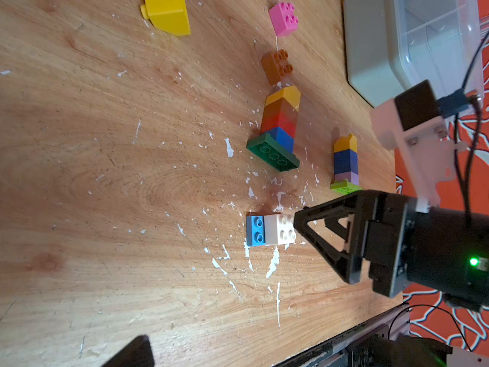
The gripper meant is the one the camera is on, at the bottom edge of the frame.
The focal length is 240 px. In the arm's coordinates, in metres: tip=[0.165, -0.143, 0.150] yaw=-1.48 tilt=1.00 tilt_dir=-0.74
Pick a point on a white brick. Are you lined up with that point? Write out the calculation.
White brick: pixel (277, 230)
Going straight down, the gripper lands at: (136, 298)
Gap right in the picture ≈ 0.154 m
Gap up in the picture ≈ 0.053 m
Picture right, in the arm's axes = (cos(yaw), sin(yaw)) = (cos(-1.48), sin(-1.48)) = (0.091, -0.996)
Picture up, in the arm's axes = (-sin(yaw), cos(yaw)) = (0.996, 0.091)
Move = gap right · picture right + gap up · picture up = 0.154 · (0.091, -0.996) + 0.053 · (0.996, 0.091) = (0.067, -0.149) m
Target = tip + move = (0.165, -0.143) + (0.067, -0.149) = (0.232, -0.292) m
Length of the move = √(0.067² + (-0.149)²) = 0.163 m
Lined up (within 0.02 m)? 0.163 ≥ 0.02, so no
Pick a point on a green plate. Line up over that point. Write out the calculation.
Green plate: pixel (272, 152)
Going straight down, the gripper lands at: (136, 298)
Gap right in the picture ≈ 0.131 m
Gap up in the picture ≈ 0.137 m
Picture right, in the arm's axes = (cos(yaw), sin(yaw)) = (cos(-1.48), sin(-1.48)) = (0.091, -0.996)
Picture up, in the arm's axes = (-sin(yaw), cos(yaw)) = (0.996, 0.091)
Move = gap right · picture right + gap up · picture up = 0.131 · (0.091, -0.996) + 0.137 · (0.996, 0.091) = (0.148, -0.118) m
Target = tip + move = (0.165, -0.143) + (0.148, -0.118) = (0.313, -0.261) m
Length of the move = √(0.148² + (-0.118)²) = 0.189 m
Already lined up (within 0.02 m)? 0.189 ≥ 0.02, so no
